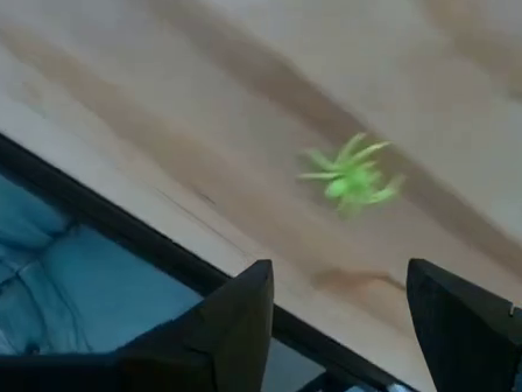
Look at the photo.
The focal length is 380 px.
- whats the distance gripper tips -> the light green spider trinket at (352,176)
[centimeters] A rough figure will do.
- 4 cm
